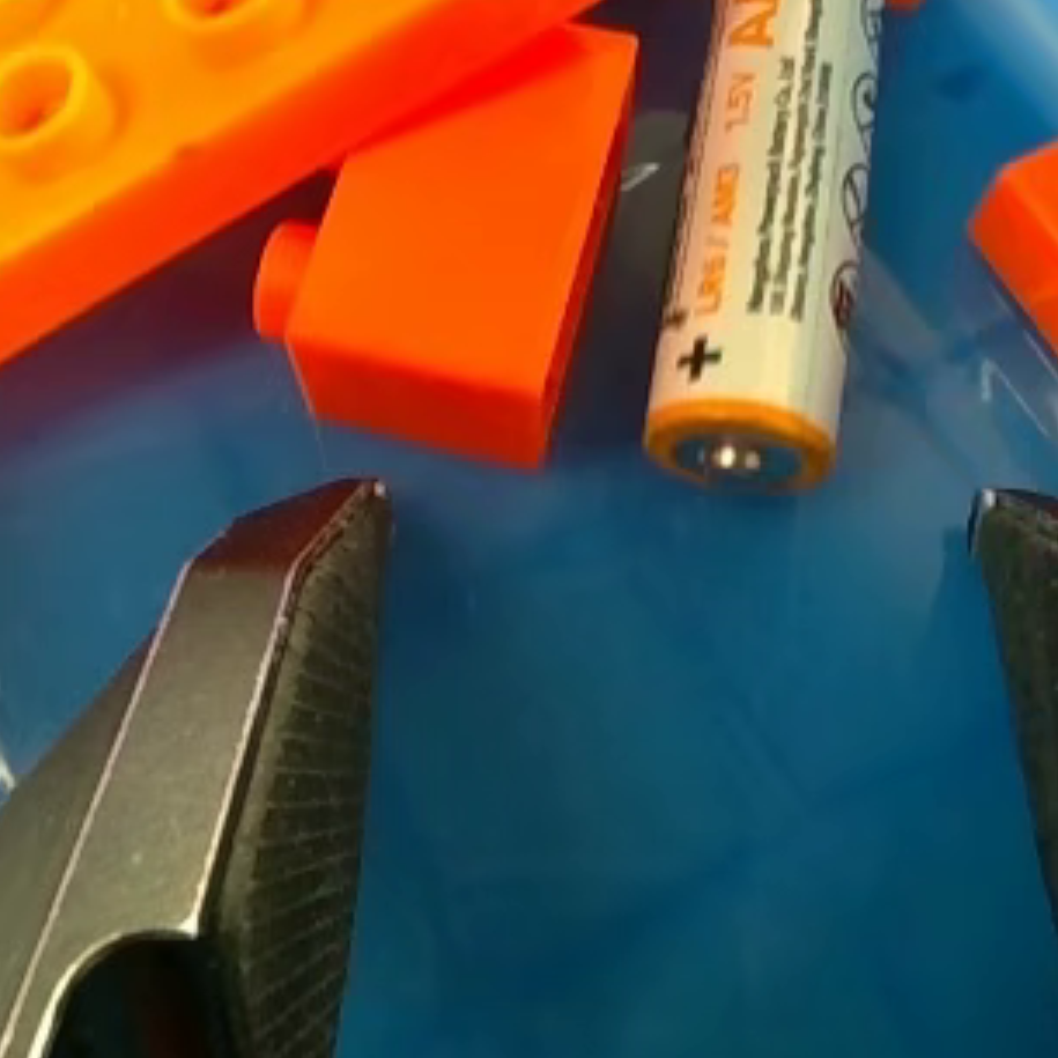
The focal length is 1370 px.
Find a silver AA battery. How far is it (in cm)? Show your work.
Position in the image: (761, 199)
Edge pixels: (684, 178), (866, 204)
Size in pixels = √((866 - 684)² + (204 - 178)²) = 184 px
Physical size ≈ 1.4 cm
Depth = focal length · physical size / size in pixels = 1370 · 1.4 / 184 = 10.4 cm
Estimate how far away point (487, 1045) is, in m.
0.094
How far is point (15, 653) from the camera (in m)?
0.106
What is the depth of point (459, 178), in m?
0.102
